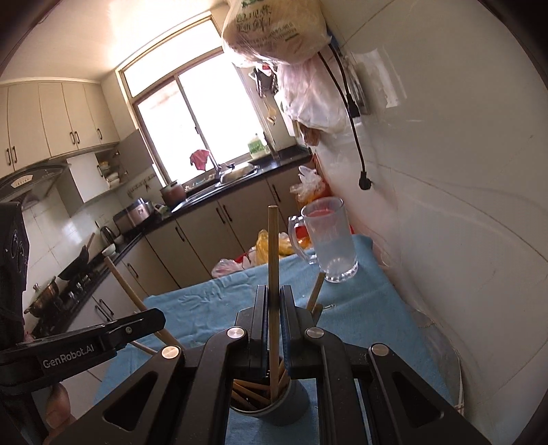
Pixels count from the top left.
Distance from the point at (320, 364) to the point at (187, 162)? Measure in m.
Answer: 2.16
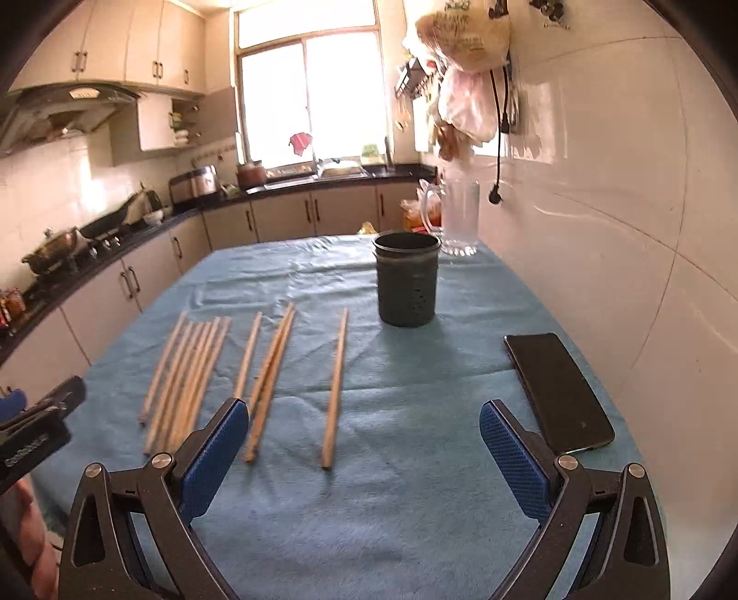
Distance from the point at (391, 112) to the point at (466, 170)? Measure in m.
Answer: 1.13
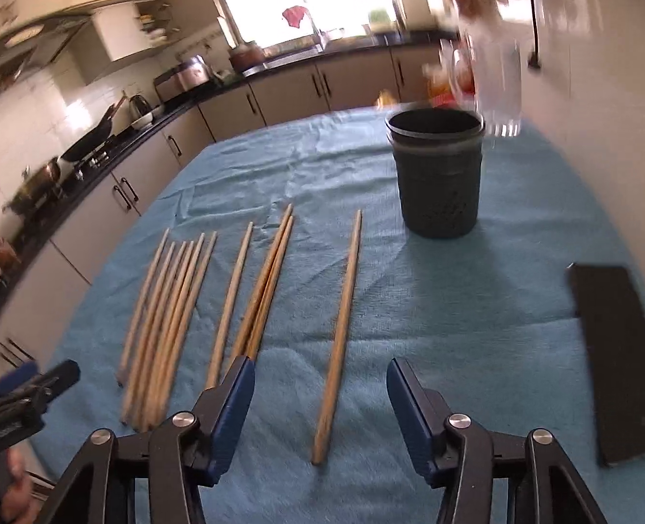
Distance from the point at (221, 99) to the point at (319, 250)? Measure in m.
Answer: 1.56
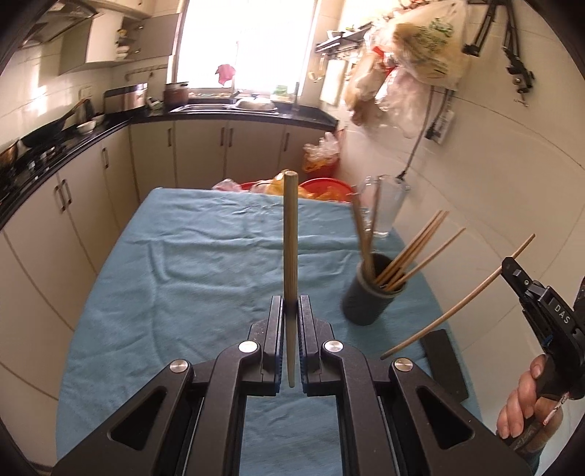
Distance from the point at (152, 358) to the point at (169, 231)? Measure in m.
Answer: 0.28
